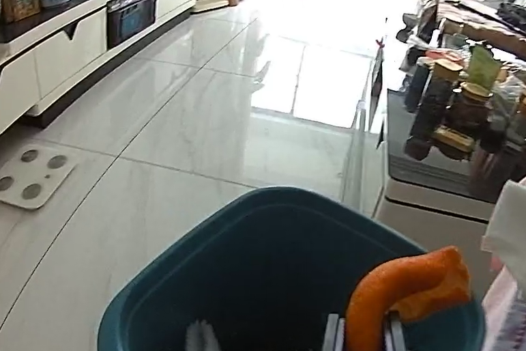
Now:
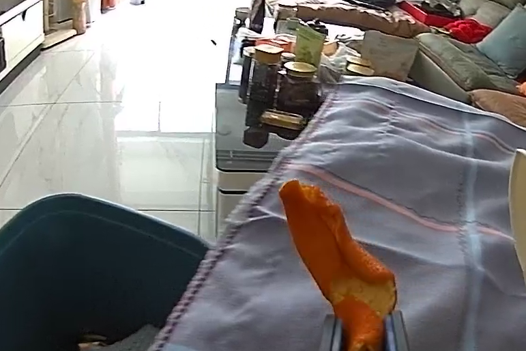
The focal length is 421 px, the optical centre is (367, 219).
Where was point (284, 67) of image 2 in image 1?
[460, 86]
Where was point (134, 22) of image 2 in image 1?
[287, 4]
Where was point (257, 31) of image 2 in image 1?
[425, 40]
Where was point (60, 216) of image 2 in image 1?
[287, 208]
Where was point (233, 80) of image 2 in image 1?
[395, 85]
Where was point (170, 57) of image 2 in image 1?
[323, 47]
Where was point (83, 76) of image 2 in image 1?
[232, 47]
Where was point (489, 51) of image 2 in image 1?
out of view
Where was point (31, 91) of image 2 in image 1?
[175, 51]
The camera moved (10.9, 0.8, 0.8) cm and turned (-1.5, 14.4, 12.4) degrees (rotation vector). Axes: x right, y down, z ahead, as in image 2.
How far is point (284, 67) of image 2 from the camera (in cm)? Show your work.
Match in image 1: (460, 86)
Lens distortion: too large to triangulate
Depth ≈ 99.8 cm
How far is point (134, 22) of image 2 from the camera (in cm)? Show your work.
Match in image 1: (287, 4)
Lens distortion: too large to triangulate
Depth ≈ 249.8 cm
